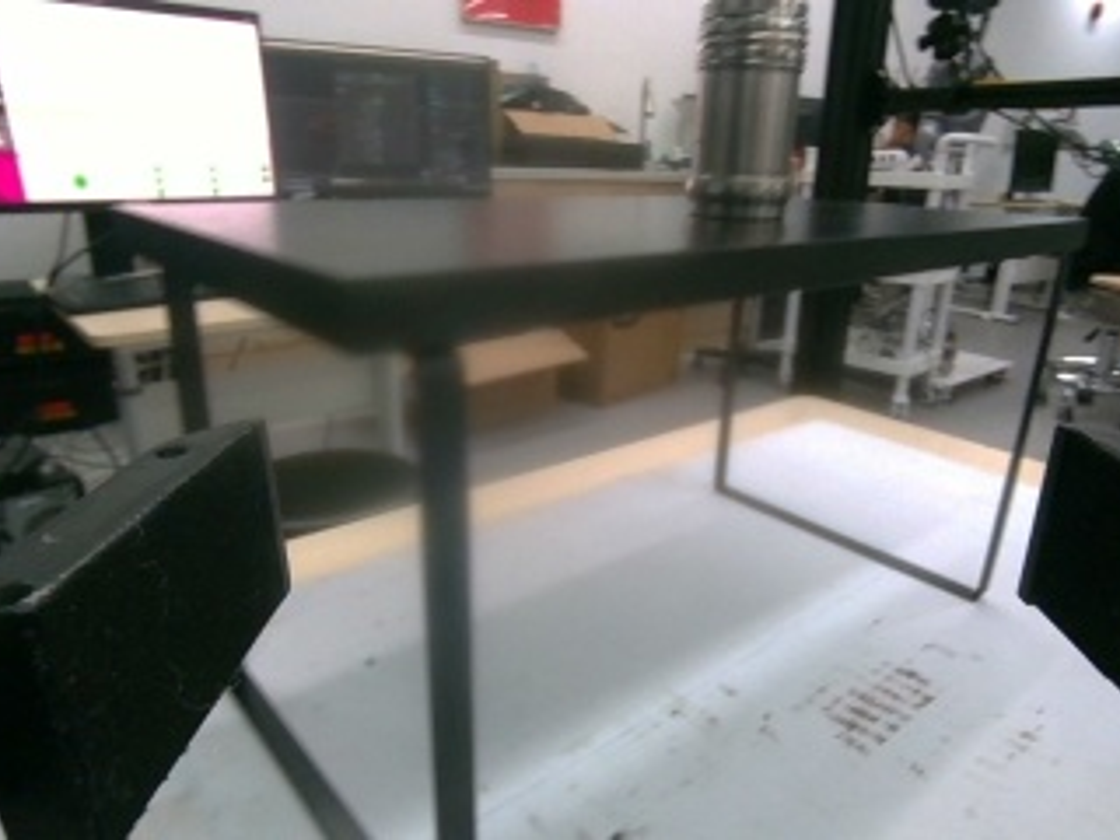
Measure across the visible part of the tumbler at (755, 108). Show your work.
True size ≈ 3.5 cm
Opposite edges: (701, 106), (796, 110)
Apparent size = √((796 - 701)² + (110 - 106)²) = 95 px
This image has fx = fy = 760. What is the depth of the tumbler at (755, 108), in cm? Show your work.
Distance = focal length × true size / apparent size = 760 × 3.5 / 95 = 28.0 cm
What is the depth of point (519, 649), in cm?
38.8
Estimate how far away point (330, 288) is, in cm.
14.3
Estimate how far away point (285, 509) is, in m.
1.057
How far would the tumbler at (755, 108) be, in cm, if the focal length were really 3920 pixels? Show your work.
Distance = focal length × true size / apparent size = 3920 × 3.5 / 95 = 144.4 cm
